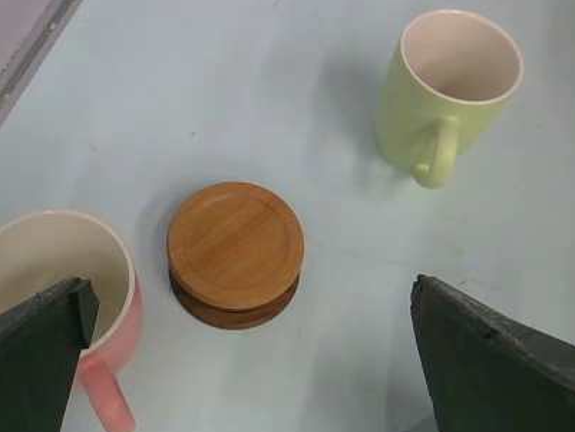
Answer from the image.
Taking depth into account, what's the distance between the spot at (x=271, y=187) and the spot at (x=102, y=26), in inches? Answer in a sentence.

Going straight from the spot at (x=271, y=187) to the spot at (x=102, y=26) covers 8.6 inches.

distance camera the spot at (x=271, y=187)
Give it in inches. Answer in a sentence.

Seen from the camera, the spot at (x=271, y=187) lies at a depth of 16.8 inches.

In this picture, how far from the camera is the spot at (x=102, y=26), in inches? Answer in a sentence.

The camera's distance to the spot at (x=102, y=26) comes out to 19.1 inches.

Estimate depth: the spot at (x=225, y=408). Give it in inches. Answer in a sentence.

Looking through the camera, the spot at (x=225, y=408) is about 13.6 inches away.

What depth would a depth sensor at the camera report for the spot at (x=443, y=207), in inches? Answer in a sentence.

Seen from the camera, the spot at (x=443, y=207) lies at a depth of 17.1 inches.

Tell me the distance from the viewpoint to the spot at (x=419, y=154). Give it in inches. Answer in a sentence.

The camera is separated from the spot at (x=419, y=154) by 15.8 inches.

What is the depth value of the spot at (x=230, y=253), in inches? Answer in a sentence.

The spot at (x=230, y=253) lies at roughly 14.3 inches from the camera.

